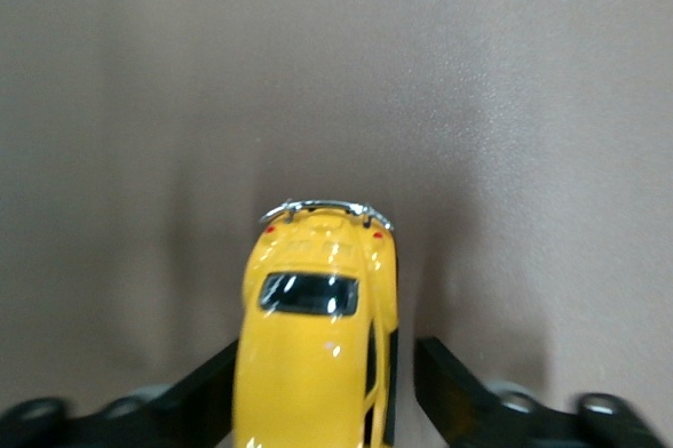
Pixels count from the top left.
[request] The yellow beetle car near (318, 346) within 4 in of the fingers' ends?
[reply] yes
